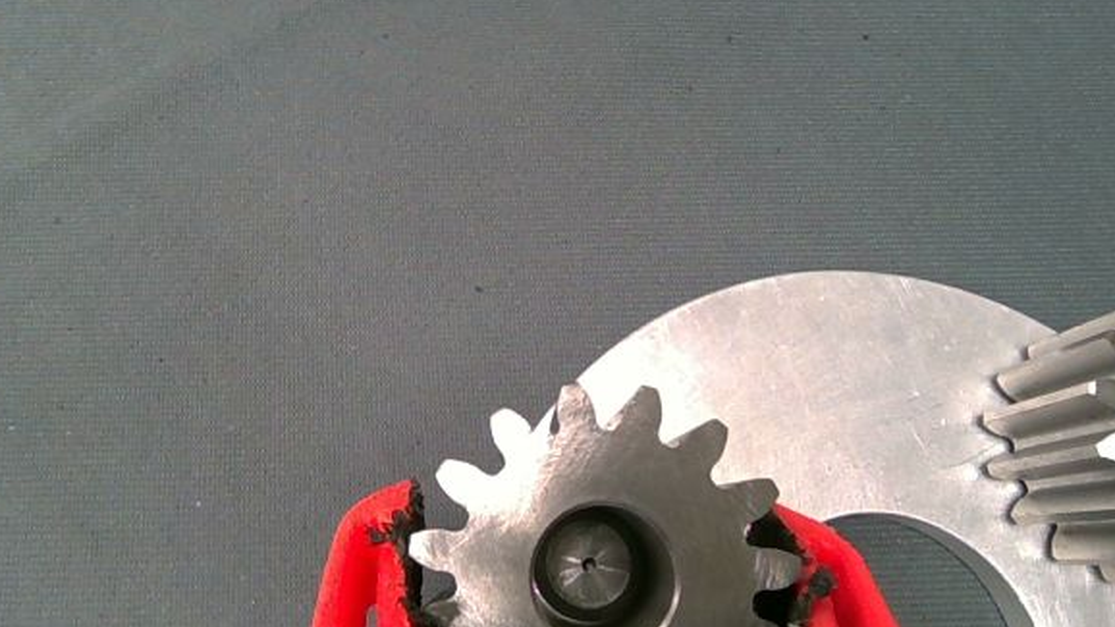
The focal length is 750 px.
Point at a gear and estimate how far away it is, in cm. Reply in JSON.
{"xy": [604, 566], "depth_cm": 8.0}
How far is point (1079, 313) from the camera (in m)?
0.137
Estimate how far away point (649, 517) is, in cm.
7.5
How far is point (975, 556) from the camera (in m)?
0.120
